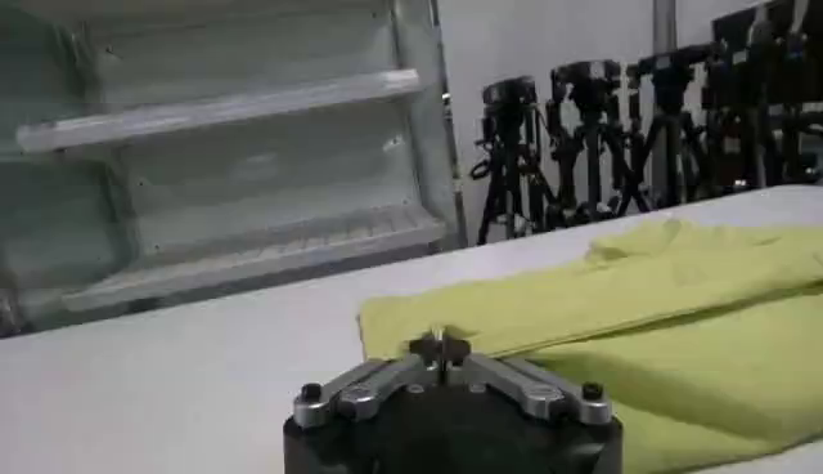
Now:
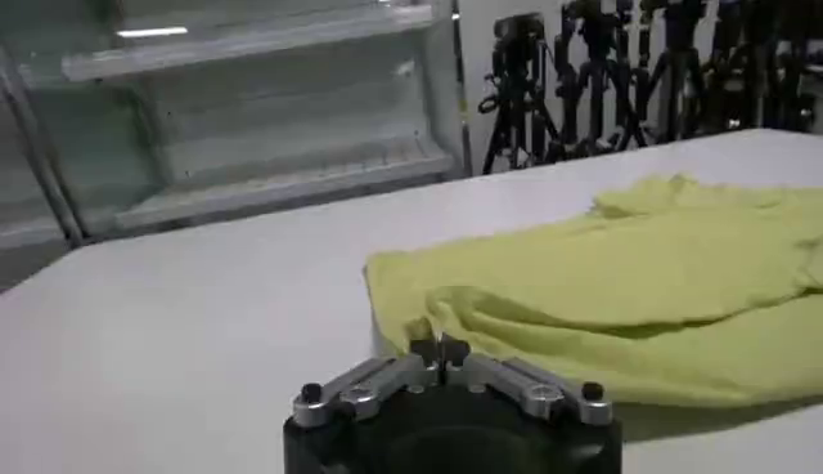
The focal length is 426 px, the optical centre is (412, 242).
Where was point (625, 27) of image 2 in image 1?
[615, 92]
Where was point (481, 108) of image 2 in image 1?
[473, 174]
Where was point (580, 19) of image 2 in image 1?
[570, 85]
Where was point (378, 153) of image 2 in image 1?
[367, 223]
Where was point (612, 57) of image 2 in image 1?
[605, 121]
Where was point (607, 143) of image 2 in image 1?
[607, 207]
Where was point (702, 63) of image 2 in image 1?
[696, 126]
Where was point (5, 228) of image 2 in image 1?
out of view
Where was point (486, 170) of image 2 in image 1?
[482, 238]
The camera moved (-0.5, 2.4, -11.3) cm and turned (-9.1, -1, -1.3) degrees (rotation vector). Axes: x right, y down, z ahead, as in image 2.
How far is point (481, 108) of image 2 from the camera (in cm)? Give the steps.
Same point in image 1: (473, 174)
Lens distortion: small
Without the rotation = (473, 174) rotated by (9.1, 1, 1.3) degrees = (486, 103)
Parallax in x = 486 − 481 = 5 px, too small to triangulate
Depth ≈ 142.3 cm
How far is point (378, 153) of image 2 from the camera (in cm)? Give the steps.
Same point in image 1: (367, 223)
Lens distortion: small
Without the rotation = (367, 223) rotated by (9.1, 1, 1.3) degrees = (375, 153)
Parallax in x = 375 − 378 = -3 px, too small to triangulate
Depth ≈ 131.6 cm
